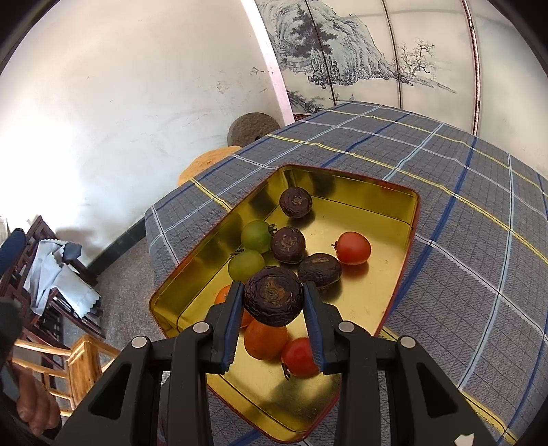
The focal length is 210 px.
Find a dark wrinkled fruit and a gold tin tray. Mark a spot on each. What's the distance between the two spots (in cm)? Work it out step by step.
Dark wrinkled fruit: pixel (273, 294), depth ≈ 11.0 cm
Gold tin tray: pixel (379, 209), depth ≈ 21.9 cm
Offset across the image ≈ 13.6 cm
Depth offset = 21.9 − 11.0 = 10.9 cm
Straight-line distance = √(offset across the image² + depth offset²) = √(13.6² + 10.9²) = 17.4 cm
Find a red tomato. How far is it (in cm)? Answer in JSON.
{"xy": [352, 248], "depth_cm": 18.0}
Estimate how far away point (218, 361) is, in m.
0.06
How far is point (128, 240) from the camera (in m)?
1.48
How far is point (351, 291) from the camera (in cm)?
17.8
